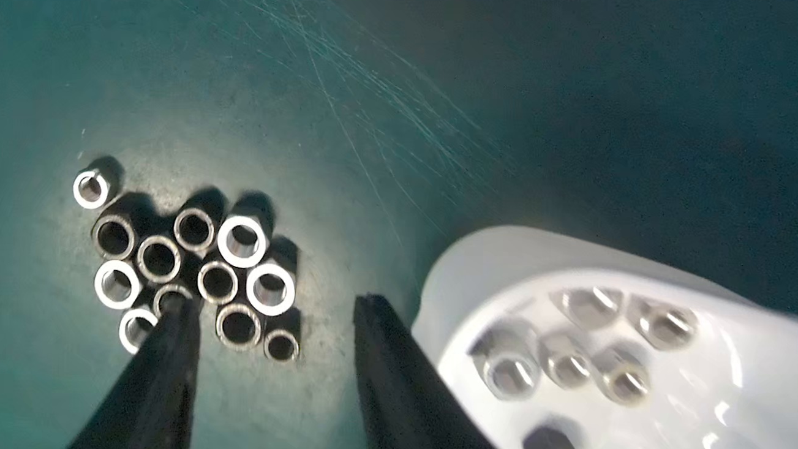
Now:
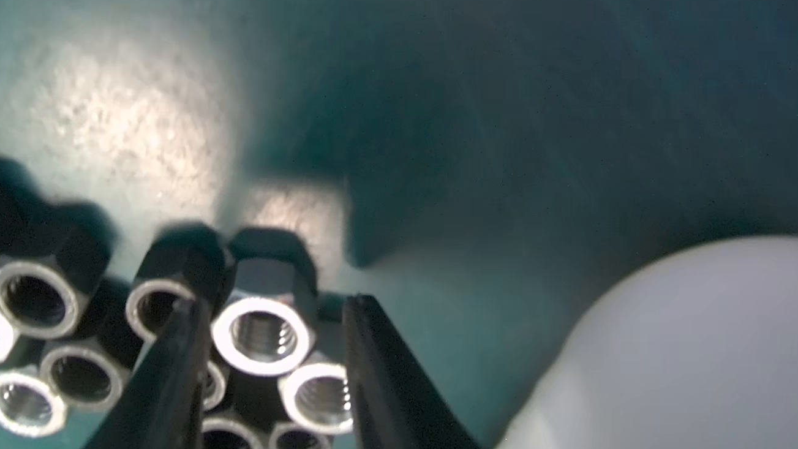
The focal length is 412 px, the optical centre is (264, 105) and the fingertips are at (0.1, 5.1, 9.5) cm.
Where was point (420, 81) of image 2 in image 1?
[337, 152]
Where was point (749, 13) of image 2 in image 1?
[468, 124]
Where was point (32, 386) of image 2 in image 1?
[144, 317]
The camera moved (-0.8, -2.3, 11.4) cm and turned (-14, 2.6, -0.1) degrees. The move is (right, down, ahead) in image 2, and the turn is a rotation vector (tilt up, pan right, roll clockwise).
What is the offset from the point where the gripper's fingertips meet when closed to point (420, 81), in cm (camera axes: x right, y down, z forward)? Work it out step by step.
In image 1: (337, 152)
Lens distortion: small
Corrected for the turn = (337, 152) rotated by (14, -2.6, 0.1) degrees = (318, 51)
Parallax in x = 318 - 420 = -102 px
Pixels from centre = 318 - 264 = 54 px
Depth = (focal length · move right - pixels from centre · move ahead) / parallax = (412 · (-0.8) - 54 · 11.4) / (-102) = (-329.6 - 615.6) / (-102) = -945.2 / (-102) = 9.3 cm
Right of the camera = (x - centre x) · depth / focal length = (420 - 264) · 9.3 / 412 = 3.5 cm
Down from the camera = (y - centre y) · depth / focal length = (81 - 105) · 9.3 / 412 = -0.5 cm
From the fingertips = (right, down, depth) - fingertips = (3.5, -0.5, 9.3) - (0.1, 5.1, 9.5) = (3.4, -5.6, -0.2) cm
Between the fingers? no
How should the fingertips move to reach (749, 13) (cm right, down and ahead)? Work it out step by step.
In image 1: (468, 124)
Lens distortion: small
Corrected for the turn = (468, 124) rotated by (14, -2.6, 0.1) degrees = (449, 23)
Parallax in x = 449 - 749 = -300 px
Pixels from centre = 449 - 264 = 185 px
Depth = (focal length · move right - pixels from centre · move ahead) / parallax = (412 · (-0.8) - 185 · 11.4) / (-300) = (-329.6 - 2109) / (-300) = -2438.6 / (-300) = 8.1 cm
Right of the camera = (x - centre x) · depth / focal length = (749 - 264) · 8.1 / 412 = 9.5 cm
Down from the camera = (y - centre y) · depth / focal length = (13 - 105) · 8.1 / 412 = -1.8 cm
From the fingertips = (right, down, depth) - fingertips = (9.5, -1.8, 8.1) - (0.1, 5.1, 9.5) = (9.4, -6.9, -1.4) cm
Between the fingers? no
